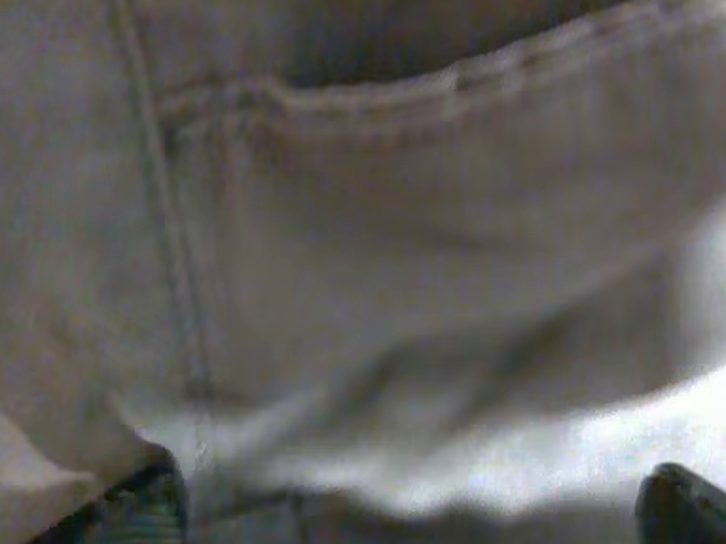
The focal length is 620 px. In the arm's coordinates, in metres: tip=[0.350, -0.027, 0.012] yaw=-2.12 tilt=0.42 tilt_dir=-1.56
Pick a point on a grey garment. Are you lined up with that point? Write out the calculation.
Grey garment: at (338, 222)
Spot straight below the gripper: (358, 425)
Gap right in the picture ≈ -0.003 m
Gap up in the picture ≈ 0.040 m
Picture right, in the arm's axes = (cos(yaw), sin(yaw)) = (cos(-2.12), sin(-2.12)) = (-0.522, -0.853)
Picture up, in the arm's axes = (-sin(yaw), cos(yaw)) = (0.853, -0.522)
Move = gap right · picture right + gap up · picture up = -0.003 · (-0.522, -0.853) + 0.040 · (0.853, -0.522) = (0.036, -0.018) m
New position = tip + move = (0.350, -0.027) + (0.036, -0.018) = (0.386, -0.045) m
Length of the move = √(0.036² + (-0.018)²) = 0.040 m
Lined up (within 0.02 m)? 0.040 ≥ 0.02, so no
